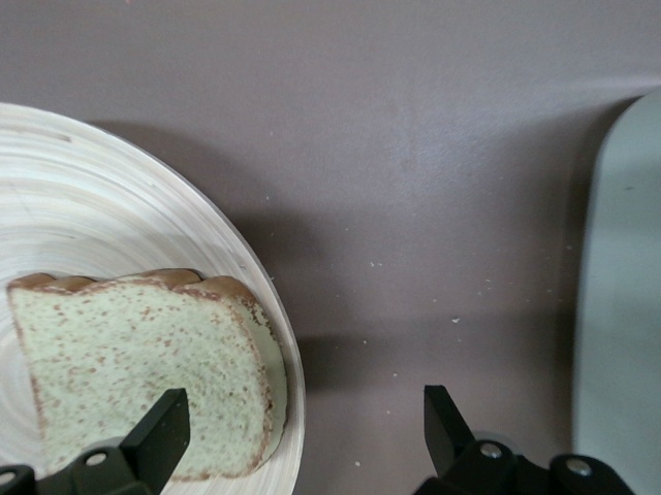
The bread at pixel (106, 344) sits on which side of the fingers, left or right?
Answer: Pretty sure it's left.
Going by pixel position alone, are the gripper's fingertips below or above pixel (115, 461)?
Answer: The gripper's fingertips appear above pixel (115, 461) in the image.
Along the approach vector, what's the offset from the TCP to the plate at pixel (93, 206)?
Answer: Looks like 5.2 centimetres.
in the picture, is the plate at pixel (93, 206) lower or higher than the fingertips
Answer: The plate at pixel (93, 206) is higher in the picture.
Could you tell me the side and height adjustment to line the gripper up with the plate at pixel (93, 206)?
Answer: Needs 11.3 centimetres to the left and 7.6 centimetres up to point at the plate at pixel (93, 206).
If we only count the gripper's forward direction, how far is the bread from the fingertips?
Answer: 3.8 centimetres in the pointing direction.
